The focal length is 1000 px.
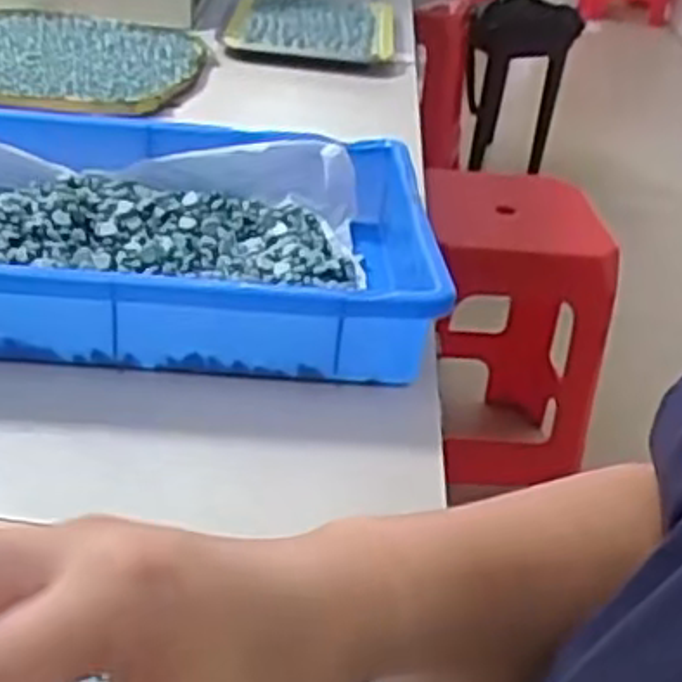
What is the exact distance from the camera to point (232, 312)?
1.755 feet

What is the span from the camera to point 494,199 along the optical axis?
5.568ft

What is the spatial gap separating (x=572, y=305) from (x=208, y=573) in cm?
145.1

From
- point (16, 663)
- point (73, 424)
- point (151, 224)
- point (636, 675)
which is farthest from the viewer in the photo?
point (151, 224)

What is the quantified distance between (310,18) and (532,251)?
1.611 ft

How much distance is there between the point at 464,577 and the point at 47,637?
0.422 ft

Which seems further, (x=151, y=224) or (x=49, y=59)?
(x=49, y=59)

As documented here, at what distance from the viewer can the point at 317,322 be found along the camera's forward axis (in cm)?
54.3

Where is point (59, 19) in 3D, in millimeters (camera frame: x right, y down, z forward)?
(-304, -341, 1111)

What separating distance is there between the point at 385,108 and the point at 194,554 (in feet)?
3.195

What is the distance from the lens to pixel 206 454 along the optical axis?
0.506 m

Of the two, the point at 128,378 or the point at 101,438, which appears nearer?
the point at 101,438

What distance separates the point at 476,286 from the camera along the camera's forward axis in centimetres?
155.1

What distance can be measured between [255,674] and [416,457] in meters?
0.311

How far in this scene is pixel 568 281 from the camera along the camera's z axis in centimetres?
157.4

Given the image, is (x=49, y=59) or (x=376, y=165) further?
(x=49, y=59)

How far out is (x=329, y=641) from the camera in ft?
0.794

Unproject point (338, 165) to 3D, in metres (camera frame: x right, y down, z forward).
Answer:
(-0.004, -0.122, 0.735)

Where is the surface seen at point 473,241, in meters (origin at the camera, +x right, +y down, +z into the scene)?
(0.193, -0.142, 1.541)

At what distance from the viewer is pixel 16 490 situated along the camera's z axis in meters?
0.461

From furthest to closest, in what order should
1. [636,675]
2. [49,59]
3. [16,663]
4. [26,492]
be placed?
[49,59]
[26,492]
[636,675]
[16,663]

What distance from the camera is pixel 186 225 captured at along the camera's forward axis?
69.3cm

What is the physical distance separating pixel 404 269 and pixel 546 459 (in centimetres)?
104.6
